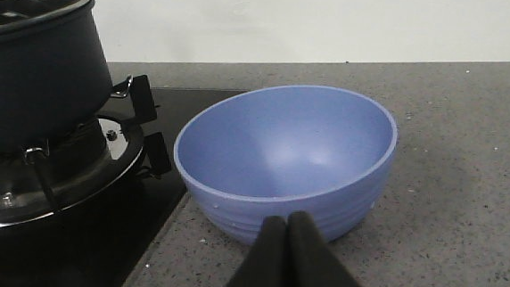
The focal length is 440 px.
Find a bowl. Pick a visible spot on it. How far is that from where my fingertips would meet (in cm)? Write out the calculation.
Where the fingertips would meet: at (291, 246), depth ≈ 11.7 cm
Bowl: at (280, 151), depth ≈ 36.3 cm
Ahead = object depth - fingertip depth = 36.3 - 11.7 = 24.6 cm
Right of the fingertips ≈ -0.8 cm
Down from the fingertips ≈ -1.3 cm
Straight-line distance = √(ahead² + right² + down²) = √(24.6² + (-0.8)² + (-1.3)²) = 24.6 cm
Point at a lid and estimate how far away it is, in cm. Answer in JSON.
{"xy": [28, 1], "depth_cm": 39.2}
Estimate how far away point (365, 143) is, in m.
0.33
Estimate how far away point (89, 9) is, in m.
0.35
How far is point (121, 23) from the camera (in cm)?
62.3
